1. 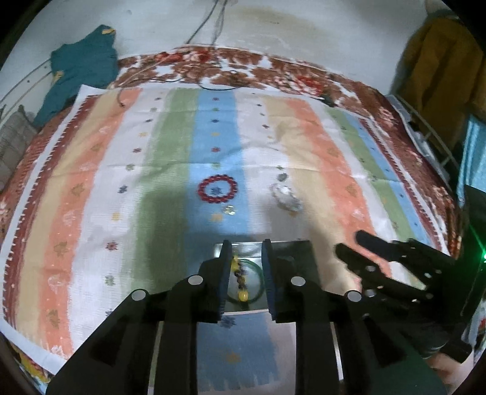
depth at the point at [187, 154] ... 38.9 cm
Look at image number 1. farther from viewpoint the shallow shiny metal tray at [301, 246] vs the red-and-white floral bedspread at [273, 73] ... The red-and-white floral bedspread
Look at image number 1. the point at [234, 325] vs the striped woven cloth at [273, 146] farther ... The striped woven cloth at [273, 146]
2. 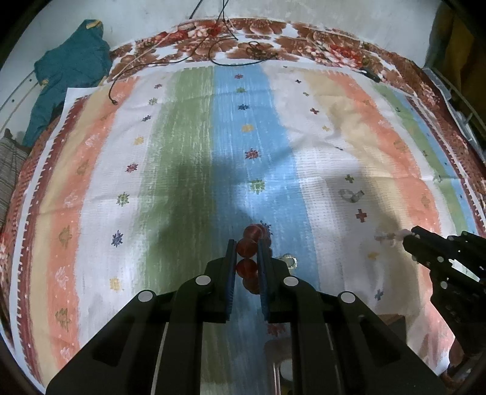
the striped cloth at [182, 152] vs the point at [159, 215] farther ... The striped cloth at [182, 152]
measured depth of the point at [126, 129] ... 28.6 cm
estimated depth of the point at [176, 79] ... 36.2 cm
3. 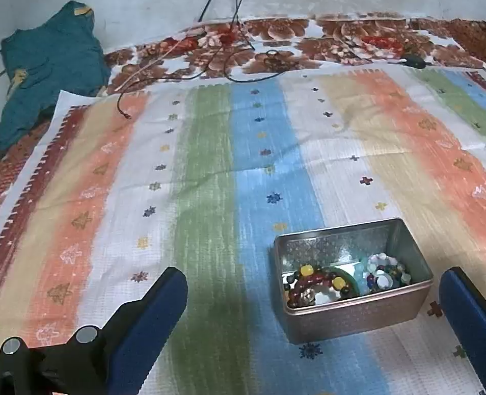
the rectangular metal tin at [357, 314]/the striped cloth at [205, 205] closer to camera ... The rectangular metal tin
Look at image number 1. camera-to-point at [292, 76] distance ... 72.6 cm
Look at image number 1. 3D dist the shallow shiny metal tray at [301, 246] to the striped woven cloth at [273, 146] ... 27.2 cm
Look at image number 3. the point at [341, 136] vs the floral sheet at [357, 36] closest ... The point at [341, 136]
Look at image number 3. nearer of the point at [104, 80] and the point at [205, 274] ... The point at [205, 274]
